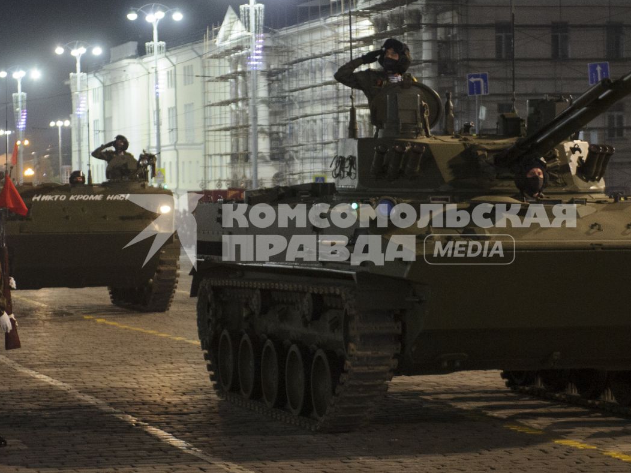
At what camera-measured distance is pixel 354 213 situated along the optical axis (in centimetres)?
1080

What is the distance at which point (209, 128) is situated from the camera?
2721 inches

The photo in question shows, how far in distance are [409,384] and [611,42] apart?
141 ft

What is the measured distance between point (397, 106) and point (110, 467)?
14.6 ft

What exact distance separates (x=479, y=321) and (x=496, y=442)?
95 centimetres

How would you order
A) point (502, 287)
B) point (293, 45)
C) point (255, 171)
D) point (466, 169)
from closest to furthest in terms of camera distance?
point (502, 287)
point (466, 169)
point (255, 171)
point (293, 45)

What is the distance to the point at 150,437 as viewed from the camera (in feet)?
36.7

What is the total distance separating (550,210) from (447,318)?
123 centimetres

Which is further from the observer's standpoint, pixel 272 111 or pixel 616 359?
pixel 272 111

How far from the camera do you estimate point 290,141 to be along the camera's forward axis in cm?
6087

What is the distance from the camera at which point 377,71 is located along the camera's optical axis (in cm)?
1342

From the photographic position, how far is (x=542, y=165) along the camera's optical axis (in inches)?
491

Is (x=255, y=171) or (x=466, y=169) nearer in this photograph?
(x=466, y=169)

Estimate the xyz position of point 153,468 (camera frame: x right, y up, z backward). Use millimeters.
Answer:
(-1050, -1503, -9885)

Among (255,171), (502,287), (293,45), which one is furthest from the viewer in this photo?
(293,45)

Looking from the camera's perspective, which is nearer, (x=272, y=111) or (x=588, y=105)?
(x=588, y=105)

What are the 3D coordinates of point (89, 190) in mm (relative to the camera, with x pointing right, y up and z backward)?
(-3513, 710, -23777)

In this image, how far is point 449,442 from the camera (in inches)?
430

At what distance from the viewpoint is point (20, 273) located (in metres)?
23.2

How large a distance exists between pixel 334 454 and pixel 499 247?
1.82m

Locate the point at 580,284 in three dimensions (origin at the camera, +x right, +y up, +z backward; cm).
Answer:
(187, -34, -1068)

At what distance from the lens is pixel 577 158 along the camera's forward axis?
12816 mm

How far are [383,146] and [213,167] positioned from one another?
57.5m
